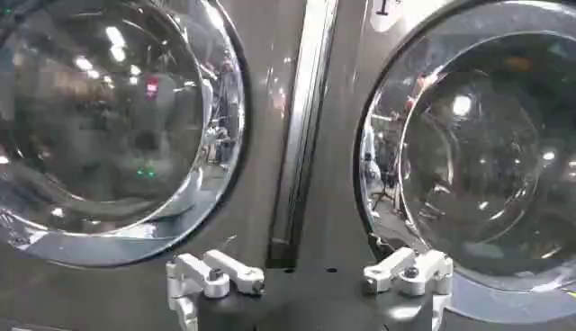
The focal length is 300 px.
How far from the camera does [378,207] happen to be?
21.67 inches

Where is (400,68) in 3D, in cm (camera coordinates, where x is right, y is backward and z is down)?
(19.4, -52.6, -18.2)

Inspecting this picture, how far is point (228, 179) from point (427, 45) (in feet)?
1.404

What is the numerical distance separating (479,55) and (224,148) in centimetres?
49.0

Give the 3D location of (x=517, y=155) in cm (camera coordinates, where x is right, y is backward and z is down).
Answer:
(45.1, -59.0, -3.2)

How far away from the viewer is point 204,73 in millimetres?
507

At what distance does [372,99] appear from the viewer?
0.536m

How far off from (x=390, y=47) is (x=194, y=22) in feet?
1.102

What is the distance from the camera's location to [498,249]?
23.42 inches

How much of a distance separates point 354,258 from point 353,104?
11.45 inches

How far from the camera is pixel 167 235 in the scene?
56.8 centimetres

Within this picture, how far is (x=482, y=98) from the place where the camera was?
0.575 meters

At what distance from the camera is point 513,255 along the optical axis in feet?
1.930

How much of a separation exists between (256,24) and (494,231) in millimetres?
621

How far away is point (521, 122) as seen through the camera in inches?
22.97

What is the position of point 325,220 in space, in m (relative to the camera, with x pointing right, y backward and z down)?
(0.064, -0.567, 0.094)

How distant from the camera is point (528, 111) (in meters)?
0.578

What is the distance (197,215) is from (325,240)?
0.248 m
